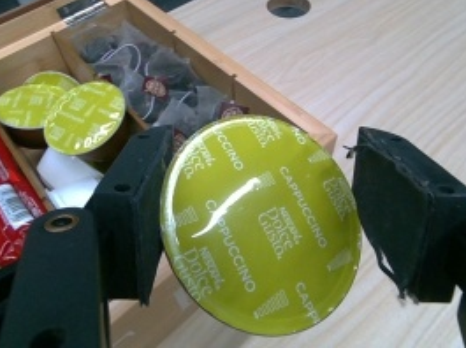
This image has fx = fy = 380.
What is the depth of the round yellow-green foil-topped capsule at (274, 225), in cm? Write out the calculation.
True size ~ 4.3 cm
Opposite edges: (160, 225), (359, 225)
Size in pixels = 359 - 160 = 199 px
Distance from the camera = focal length * true size / size in pixels = 380 * 4.3 / 199 = 8.2 cm
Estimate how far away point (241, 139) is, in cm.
8.5
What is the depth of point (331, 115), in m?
0.331
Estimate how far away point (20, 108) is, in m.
0.269
